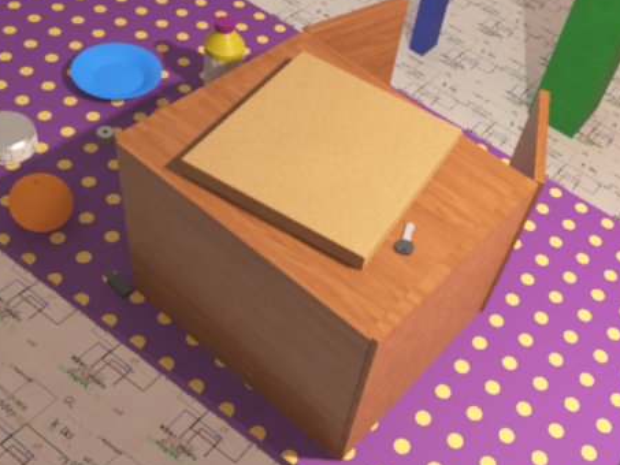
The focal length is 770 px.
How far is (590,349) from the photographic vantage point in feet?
3.511

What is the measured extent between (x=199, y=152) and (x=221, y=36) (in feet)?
1.552

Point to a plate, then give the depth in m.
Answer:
[117, 70], 1.339 m

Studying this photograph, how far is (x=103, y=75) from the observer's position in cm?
132.6

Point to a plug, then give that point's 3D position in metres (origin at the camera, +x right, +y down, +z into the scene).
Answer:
(118,285), at (-0.252, 0.070, 1.055)

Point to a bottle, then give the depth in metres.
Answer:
(222, 49), 1.250 metres

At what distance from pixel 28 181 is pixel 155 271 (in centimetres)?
23.3

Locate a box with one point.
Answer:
[325,157]

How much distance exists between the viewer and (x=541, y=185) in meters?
0.889

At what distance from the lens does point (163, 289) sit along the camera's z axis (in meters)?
0.997

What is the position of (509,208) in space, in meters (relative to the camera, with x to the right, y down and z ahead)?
(0.224, -0.027, 0.852)

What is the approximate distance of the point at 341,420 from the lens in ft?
2.825

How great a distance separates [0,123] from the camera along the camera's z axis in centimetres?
118.8

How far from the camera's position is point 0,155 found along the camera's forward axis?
3.818ft

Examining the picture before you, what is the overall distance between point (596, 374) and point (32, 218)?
794mm

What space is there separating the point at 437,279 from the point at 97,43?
864mm

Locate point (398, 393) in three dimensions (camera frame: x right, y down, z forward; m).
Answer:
(0.112, 0.204, 0.967)

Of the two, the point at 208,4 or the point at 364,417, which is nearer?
the point at 364,417

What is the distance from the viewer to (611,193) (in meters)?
2.654
